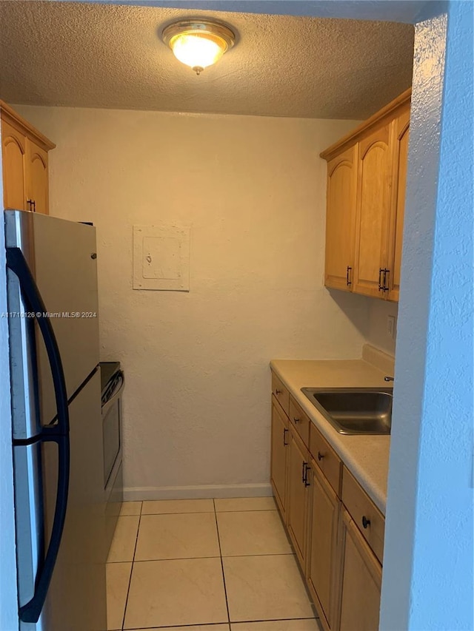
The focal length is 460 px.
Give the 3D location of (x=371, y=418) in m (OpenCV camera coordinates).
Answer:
(0.70, 0.54, 2.42)

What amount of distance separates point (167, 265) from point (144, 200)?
16.7 inches

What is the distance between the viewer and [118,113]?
2.77m

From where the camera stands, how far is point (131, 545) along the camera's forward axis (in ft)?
8.46

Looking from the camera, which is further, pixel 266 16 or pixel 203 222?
pixel 203 222

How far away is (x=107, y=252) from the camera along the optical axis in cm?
287

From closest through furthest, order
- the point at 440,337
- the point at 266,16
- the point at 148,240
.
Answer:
the point at 440,337 → the point at 266,16 → the point at 148,240

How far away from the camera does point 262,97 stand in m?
2.53

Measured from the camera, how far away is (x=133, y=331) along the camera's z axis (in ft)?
9.65

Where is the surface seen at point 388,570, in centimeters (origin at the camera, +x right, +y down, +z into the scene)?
(33, 56, 102)

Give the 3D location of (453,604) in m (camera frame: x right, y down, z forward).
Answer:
(0.44, 0.59, 0.95)

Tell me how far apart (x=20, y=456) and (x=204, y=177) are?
2157 millimetres

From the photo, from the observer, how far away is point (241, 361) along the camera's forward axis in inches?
119

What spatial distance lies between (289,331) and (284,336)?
4 cm

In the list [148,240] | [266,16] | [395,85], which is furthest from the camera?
[148,240]

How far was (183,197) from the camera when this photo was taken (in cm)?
287

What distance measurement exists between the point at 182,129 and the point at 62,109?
0.71 metres

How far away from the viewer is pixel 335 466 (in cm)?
174

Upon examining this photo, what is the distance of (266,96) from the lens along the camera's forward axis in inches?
99.1

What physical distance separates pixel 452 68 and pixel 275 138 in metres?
2.16

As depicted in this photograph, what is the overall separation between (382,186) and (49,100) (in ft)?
6.23

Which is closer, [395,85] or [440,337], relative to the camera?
[440,337]

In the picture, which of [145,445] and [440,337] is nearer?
[440,337]
